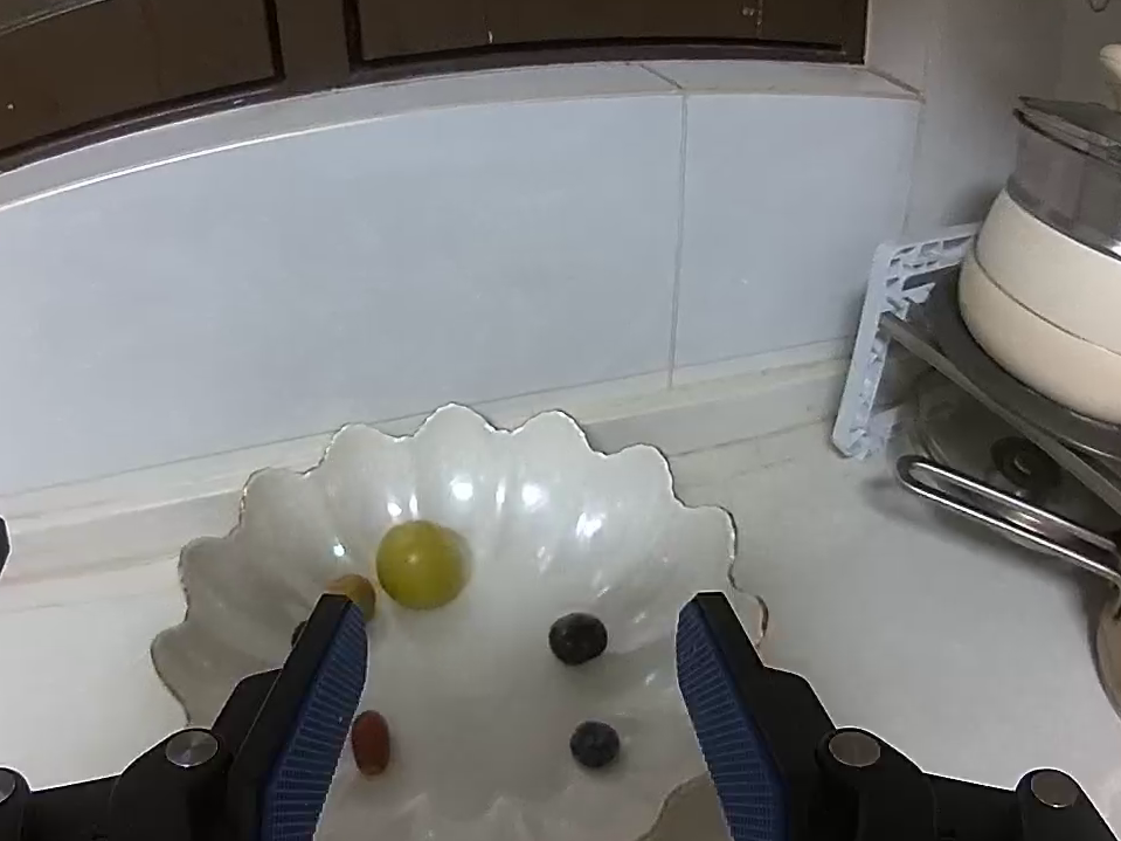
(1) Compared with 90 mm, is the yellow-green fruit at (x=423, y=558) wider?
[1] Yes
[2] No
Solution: 2
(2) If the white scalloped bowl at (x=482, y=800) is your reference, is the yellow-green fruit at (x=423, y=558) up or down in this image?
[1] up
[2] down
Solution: 1
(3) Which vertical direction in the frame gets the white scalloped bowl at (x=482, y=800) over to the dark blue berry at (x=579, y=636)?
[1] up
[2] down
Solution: 1
